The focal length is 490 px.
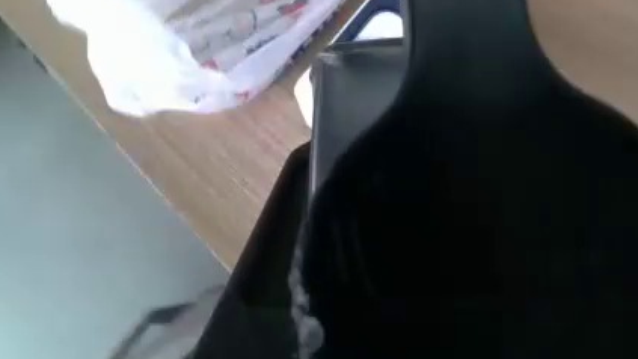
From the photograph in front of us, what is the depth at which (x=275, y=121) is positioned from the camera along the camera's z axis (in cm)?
40.4

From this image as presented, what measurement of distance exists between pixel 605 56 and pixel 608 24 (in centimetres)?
3.4

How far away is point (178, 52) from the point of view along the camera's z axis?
373 mm

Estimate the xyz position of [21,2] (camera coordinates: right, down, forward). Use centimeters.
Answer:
(-29.8, -17.9, 51.9)

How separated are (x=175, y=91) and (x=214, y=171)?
0.072 metres

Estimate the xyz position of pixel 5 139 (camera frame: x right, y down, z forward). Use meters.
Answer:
(-0.864, -0.111, 1.430)

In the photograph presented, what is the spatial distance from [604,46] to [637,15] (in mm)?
45

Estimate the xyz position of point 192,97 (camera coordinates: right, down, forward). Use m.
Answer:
(-0.100, -0.066, 0.404)

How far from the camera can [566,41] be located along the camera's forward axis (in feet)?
1.291

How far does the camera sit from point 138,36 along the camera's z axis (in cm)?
37.0

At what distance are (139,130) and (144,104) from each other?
0.022 m

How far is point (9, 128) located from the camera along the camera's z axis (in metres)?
1.442

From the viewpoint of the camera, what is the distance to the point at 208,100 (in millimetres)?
406

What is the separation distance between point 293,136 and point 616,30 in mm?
280

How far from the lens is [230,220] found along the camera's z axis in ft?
1.233

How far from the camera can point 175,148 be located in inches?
16.17

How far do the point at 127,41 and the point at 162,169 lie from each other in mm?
100

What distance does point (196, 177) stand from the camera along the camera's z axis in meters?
0.396
